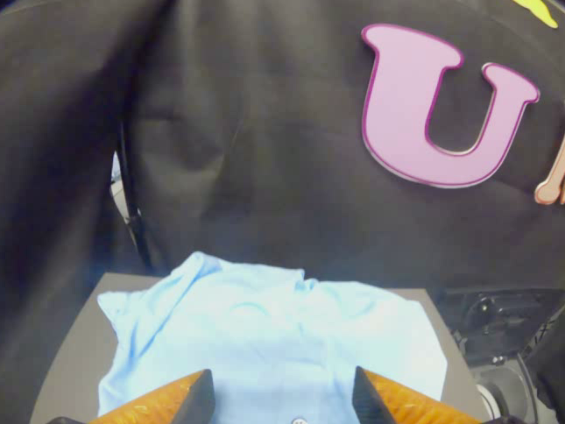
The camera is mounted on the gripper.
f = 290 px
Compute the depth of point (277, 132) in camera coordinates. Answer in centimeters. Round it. Looks like 42 centimetres.
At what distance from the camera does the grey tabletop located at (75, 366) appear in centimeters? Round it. It's roughly 16 centimetres from the lens.
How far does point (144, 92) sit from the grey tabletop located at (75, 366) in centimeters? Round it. It's about 37 centimetres.
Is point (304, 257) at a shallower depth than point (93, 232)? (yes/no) no
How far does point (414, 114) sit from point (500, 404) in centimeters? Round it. It comes to 70 centimetres.
